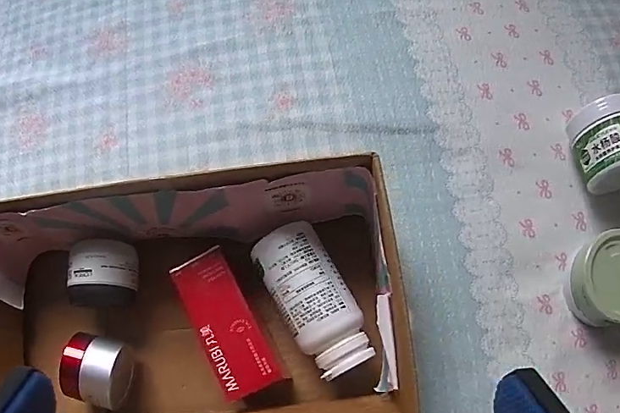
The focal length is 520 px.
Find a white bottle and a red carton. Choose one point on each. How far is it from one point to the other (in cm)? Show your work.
White bottle: at (314, 299), depth ≈ 33.5 cm
Red carton: at (238, 332), depth ≈ 34.4 cm
Difference in the image plane ≈ 5.5 cm
Depth difference = 34.4 - 33.5 = 0.9 cm
Straight-line distance = √(difference in the image plane² + depth difference²) = √(5.5² + 0.9²) = 5.6 cm
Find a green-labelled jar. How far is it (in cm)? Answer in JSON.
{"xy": [611, 144], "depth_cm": 31.7}
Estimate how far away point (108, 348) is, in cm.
35.3
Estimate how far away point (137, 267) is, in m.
0.40
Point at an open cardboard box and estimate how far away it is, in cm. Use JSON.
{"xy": [397, 323], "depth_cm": 27.9}
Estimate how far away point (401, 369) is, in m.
0.27
